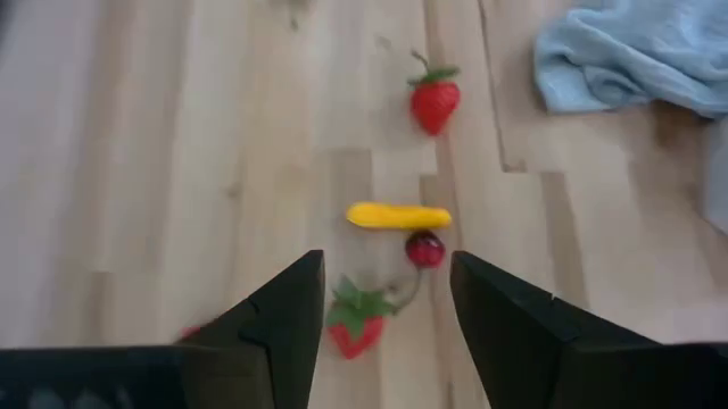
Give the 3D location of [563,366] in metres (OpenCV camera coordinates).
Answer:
(0.033, 0.026, 0.059)

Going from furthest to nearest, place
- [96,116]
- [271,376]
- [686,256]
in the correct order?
[96,116] → [686,256] → [271,376]

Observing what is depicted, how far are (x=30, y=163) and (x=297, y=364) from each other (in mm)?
285

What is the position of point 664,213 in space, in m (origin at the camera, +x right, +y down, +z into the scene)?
(0.201, 0.007, 0.243)

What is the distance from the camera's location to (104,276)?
0.760 feet

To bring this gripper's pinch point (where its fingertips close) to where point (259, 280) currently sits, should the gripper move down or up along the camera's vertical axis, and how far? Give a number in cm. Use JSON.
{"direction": "down", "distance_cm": 2.9}

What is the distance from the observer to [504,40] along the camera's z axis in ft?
0.908

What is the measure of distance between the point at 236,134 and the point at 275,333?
21.8 centimetres

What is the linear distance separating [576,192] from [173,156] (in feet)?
0.896

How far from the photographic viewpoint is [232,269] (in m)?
0.230

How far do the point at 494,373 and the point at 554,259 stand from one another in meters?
0.178

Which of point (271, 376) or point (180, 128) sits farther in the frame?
point (180, 128)

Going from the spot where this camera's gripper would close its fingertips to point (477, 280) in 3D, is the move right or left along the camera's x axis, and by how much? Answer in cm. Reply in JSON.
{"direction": "right", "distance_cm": 1.7}

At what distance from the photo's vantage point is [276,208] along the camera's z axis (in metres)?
0.240

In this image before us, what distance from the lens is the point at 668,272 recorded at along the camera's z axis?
0.234 meters

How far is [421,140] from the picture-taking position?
25.4 centimetres

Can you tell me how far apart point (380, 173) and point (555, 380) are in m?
0.194

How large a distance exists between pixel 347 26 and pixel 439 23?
7.0cm

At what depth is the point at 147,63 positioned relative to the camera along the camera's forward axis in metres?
0.274

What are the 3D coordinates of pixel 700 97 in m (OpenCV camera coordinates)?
(0.227, -0.071, 0.246)

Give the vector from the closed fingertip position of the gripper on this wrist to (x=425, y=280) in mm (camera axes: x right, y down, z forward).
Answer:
(29, 29, 120)

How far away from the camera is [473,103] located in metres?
0.262

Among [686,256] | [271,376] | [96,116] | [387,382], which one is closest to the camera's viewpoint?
[271,376]

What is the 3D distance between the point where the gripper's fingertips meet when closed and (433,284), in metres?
0.129

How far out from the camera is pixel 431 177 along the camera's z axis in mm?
247

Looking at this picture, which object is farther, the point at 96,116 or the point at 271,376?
the point at 96,116

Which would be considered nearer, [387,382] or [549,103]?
[387,382]
